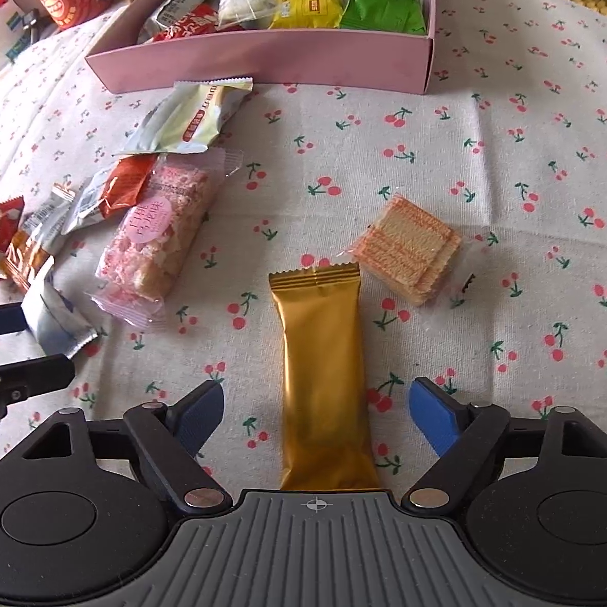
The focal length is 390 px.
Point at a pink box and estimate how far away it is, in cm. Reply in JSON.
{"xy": [265, 60], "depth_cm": 21.0}
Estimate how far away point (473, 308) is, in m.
0.165
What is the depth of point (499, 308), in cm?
16.3
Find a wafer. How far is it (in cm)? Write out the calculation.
Position in the image: (406, 249)
Endpoints: (372, 224), (445, 275)
Size in the image = sqrt((445 - 372)**2 + (275 - 224)**2) = 89 px
Physical size ~ 3.8 cm
Distance = focal length * physical size / size in the image = 390 * 3.8 / 89 = 16.7 cm
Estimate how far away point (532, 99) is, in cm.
20.2
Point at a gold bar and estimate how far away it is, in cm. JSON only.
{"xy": [321, 360], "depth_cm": 13.5}
